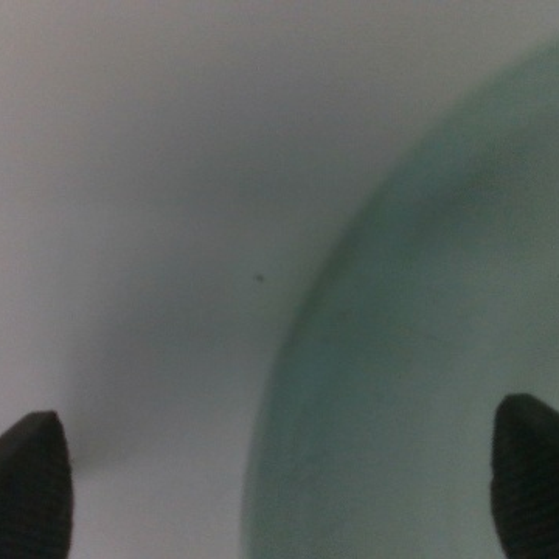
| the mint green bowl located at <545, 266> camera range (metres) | 0.14 |
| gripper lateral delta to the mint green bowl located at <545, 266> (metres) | 0.05 right |
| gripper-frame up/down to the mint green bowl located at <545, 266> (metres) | 0.02 up |
